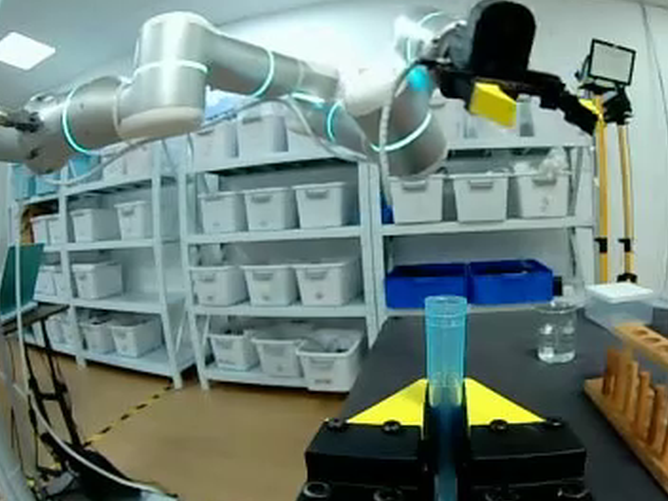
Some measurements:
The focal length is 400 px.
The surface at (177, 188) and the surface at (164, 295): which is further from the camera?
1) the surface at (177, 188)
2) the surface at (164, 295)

1) the surface at (177, 188)

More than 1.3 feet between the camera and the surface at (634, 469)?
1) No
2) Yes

1) No

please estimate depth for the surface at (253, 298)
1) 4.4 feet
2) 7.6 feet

2) 7.6 feet

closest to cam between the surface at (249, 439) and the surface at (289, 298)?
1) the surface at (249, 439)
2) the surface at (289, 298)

1) the surface at (249, 439)

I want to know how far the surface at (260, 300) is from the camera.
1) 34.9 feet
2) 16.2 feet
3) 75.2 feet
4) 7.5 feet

4) 7.5 feet

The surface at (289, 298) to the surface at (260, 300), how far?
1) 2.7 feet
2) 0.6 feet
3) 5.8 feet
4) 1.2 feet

2) 0.6 feet

